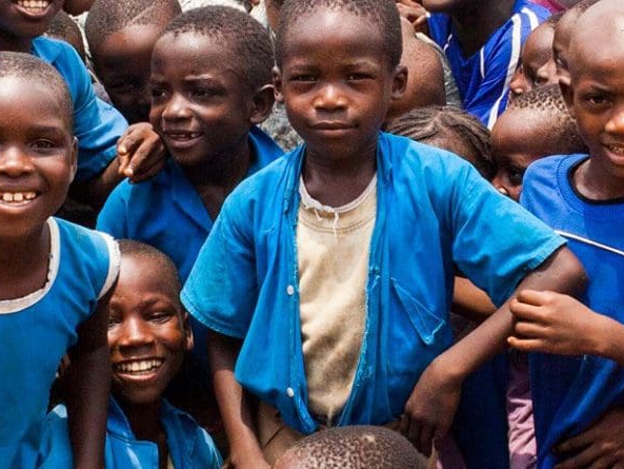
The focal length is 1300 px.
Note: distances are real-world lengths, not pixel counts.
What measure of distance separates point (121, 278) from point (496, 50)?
1917 mm

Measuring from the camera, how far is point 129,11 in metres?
4.29

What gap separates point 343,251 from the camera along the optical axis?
286 centimetres

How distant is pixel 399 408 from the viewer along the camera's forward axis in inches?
113

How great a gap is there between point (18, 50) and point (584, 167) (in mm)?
1717

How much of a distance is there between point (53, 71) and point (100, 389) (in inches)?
28.2

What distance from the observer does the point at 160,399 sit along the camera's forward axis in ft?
10.9

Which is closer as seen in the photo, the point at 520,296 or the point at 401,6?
the point at 520,296

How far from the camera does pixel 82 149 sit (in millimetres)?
3919

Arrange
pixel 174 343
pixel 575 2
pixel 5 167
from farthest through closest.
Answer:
pixel 575 2 > pixel 174 343 > pixel 5 167

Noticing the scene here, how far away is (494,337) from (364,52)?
68cm

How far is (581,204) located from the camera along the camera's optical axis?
289cm

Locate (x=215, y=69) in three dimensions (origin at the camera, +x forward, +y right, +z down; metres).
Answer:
(3.50, -0.26, -0.44)

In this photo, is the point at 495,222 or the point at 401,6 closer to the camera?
the point at 495,222

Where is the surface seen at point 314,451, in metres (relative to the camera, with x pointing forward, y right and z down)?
(2.45, 0.00, 0.41)

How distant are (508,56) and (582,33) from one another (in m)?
1.71

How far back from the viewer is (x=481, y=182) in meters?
2.80

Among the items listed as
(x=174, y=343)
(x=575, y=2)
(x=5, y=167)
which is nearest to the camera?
(x=5, y=167)

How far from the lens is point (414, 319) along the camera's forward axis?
283cm

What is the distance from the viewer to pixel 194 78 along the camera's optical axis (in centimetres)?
347

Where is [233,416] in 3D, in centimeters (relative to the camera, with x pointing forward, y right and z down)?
(298, -18, 42)

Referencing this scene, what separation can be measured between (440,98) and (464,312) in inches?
44.5
